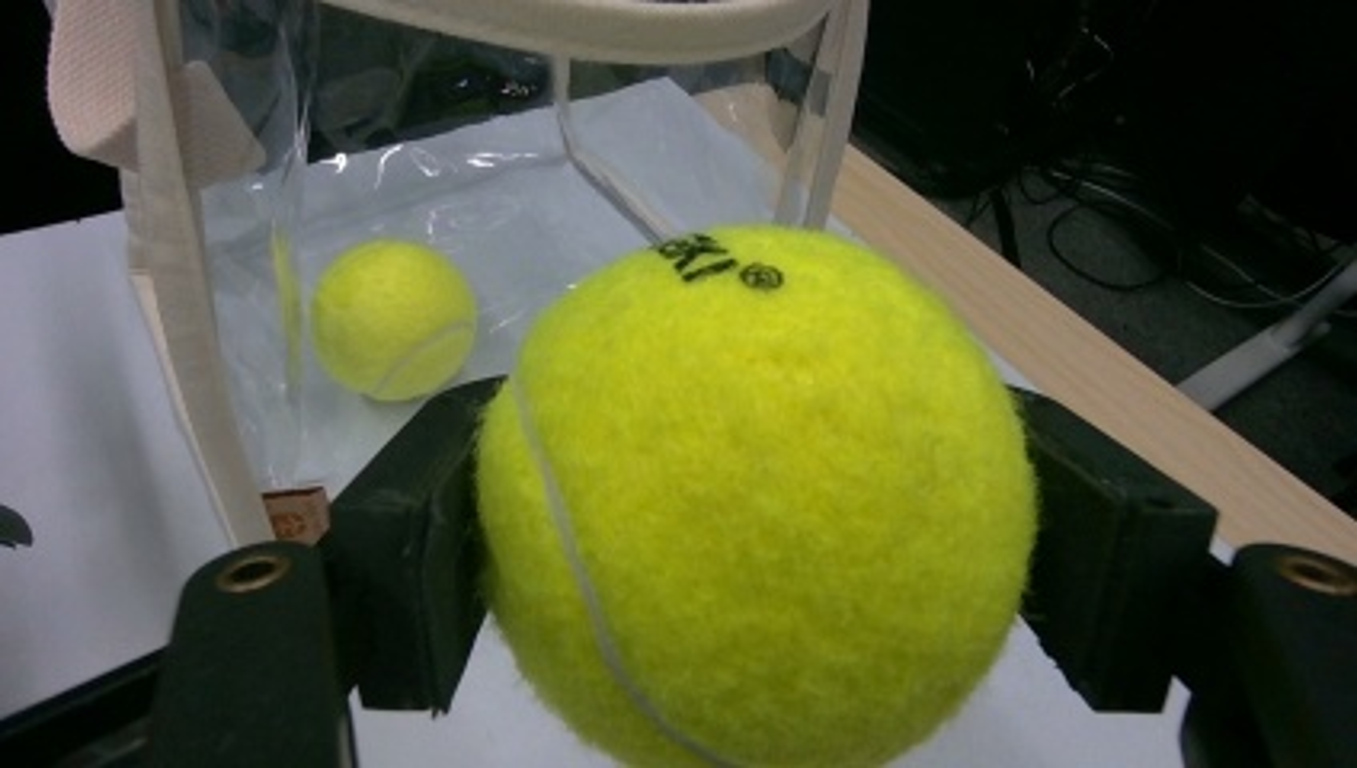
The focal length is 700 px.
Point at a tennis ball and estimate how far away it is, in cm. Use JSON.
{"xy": [756, 484], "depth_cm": 6.1}
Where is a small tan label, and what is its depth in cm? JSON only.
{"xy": [299, 507], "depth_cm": 22.0}
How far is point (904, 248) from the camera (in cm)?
44.7
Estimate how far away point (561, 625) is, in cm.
6.7
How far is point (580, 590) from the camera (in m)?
0.065
